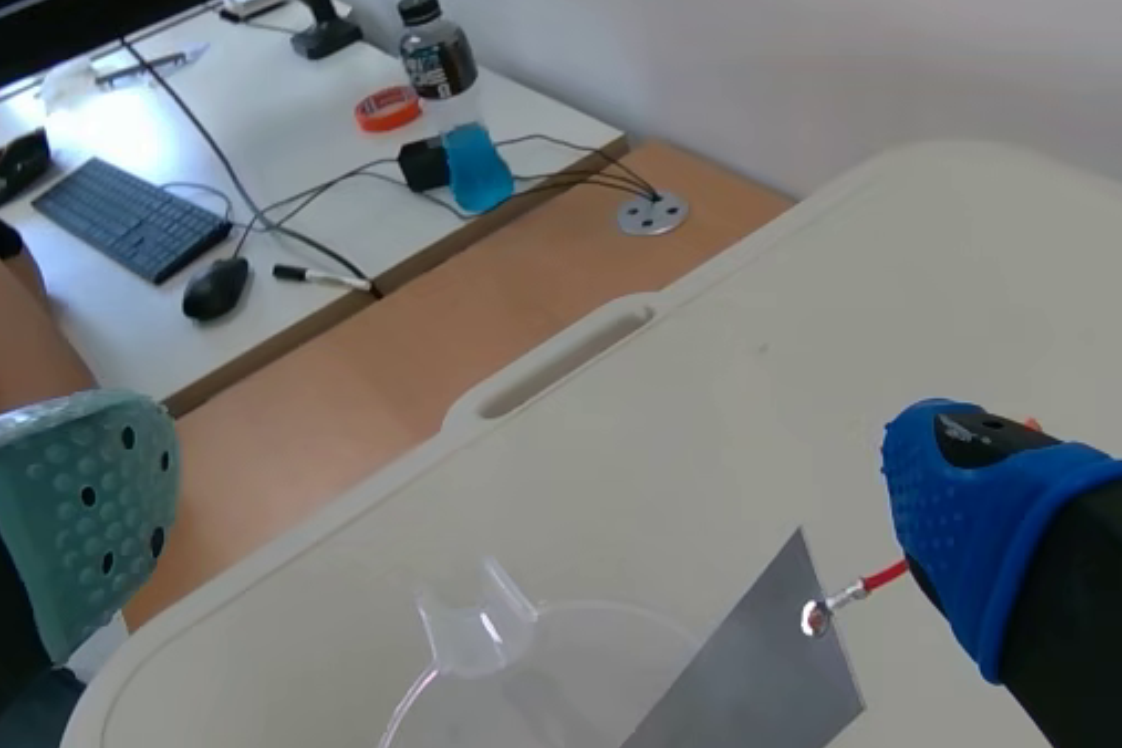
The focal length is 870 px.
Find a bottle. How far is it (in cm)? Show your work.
Location: (439, 65)
Opposite edges: (426, 110), (479, 92)
Size in the image = √((479 − 426)² + (110 − 92)²) = 56 px
Actual size ≈ 5.7 cm
Depth = focal length × actual size ÷ size in the image = 870 × 5.7 ÷ 56 = 88.6 cm
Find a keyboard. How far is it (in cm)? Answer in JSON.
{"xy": [144, 226], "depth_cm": 106.9}
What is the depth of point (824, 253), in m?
0.447
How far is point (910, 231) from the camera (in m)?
0.446
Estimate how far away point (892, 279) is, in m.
0.423
